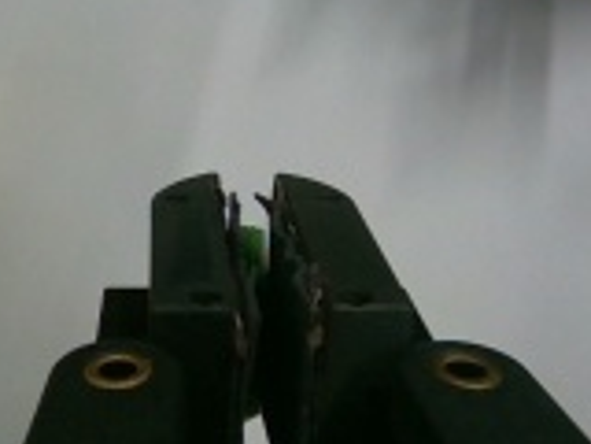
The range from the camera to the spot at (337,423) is 3 inches.
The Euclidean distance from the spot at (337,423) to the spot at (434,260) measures 11 inches.
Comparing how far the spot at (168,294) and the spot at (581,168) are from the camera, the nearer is the spot at (168,294).
